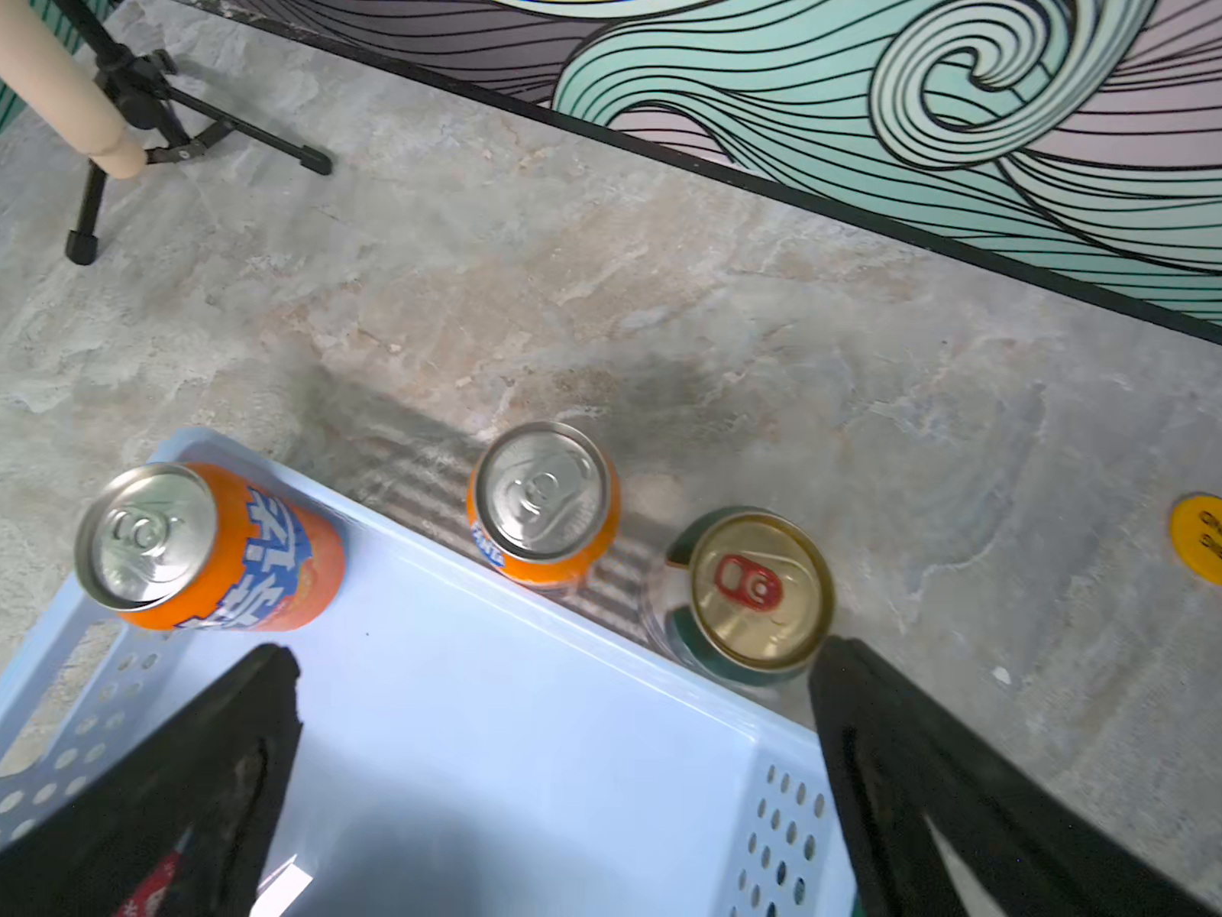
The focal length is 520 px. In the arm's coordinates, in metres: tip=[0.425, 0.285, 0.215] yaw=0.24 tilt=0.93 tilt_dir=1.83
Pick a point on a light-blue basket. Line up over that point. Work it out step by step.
Light-blue basket: at (524, 769)
Spot straight below the gripper: (554, 738)
Error right in the image ≈ -0.014 m
Error up in the image ≈ -0.013 m
Image right, in the arm's axes = (cos(yaw), sin(yaw)) = (cos(0.24), sin(0.24)) = (0.971, 0.238)
Image up, in the arm's axes = (-sin(yaw), cos(yaw)) = (-0.238, 0.971)
Move = error right × image right + error up × image up = -0.014 × (0.971, 0.238) + (-0.013) × (-0.238, 0.971) = (-0.011, -0.016) m
Target = tip + move = (0.425, 0.285) + (-0.011, -0.016) = (0.414, 0.269) m
Length of the move = √((-0.011)² + (-0.016)²) = 0.019 m
Lined up to begin with (within 0.02 m)? 0.019 < 0.02, so yes
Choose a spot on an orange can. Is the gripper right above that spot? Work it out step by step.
Orange can: at (193, 552)
Spot straight below the gripper: (554, 738)
Error right in the image ≈ -0.137 m
Error up in the image ≈ 0.057 m
Image right, in the arm's axes = (cos(yaw), sin(yaw)) = (cos(0.24), sin(0.24)) = (0.971, 0.238)
Image up, in the arm's axes = (-sin(yaw), cos(yaw)) = (-0.238, 0.971)
Move = error right × image right + error up × image up = -0.137 × (0.971, 0.238) + 0.057 × (-0.238, 0.971) = (-0.147, 0.023) m
Target = tip + move = (0.425, 0.285) + (-0.147, 0.023) = (0.278, 0.308) m
Length of the move = √((-0.147)² + 0.023²) = 0.149 m
Lined up (within 0.02 m)? 0.149 ≥ 0.02, so no
